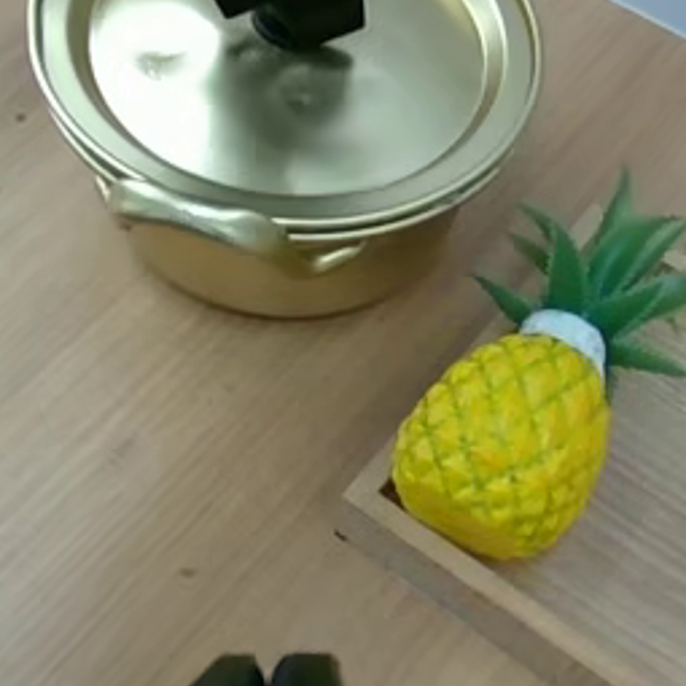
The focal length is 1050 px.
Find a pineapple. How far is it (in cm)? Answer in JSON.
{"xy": [501, 447], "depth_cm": 28.7}
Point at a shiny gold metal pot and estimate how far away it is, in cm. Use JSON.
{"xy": [286, 184], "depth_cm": 32.1}
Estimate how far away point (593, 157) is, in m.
0.45
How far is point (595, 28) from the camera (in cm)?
49.1
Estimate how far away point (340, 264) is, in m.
0.34
